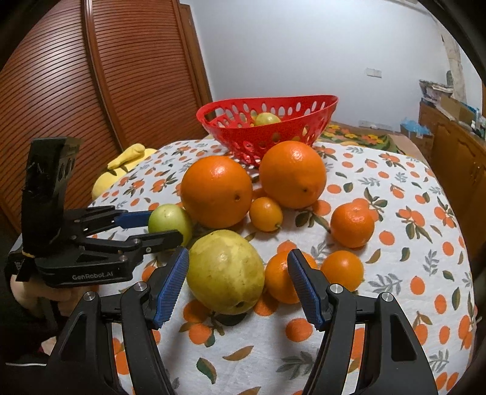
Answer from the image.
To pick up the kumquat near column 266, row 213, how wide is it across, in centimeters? about 3.5 cm
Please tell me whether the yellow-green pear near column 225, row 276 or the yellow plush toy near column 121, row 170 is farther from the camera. the yellow plush toy
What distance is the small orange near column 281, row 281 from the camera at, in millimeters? about 123 mm
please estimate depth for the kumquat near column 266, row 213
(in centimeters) about 18.5 cm
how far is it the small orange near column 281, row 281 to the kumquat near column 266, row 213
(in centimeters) about 7.7 cm
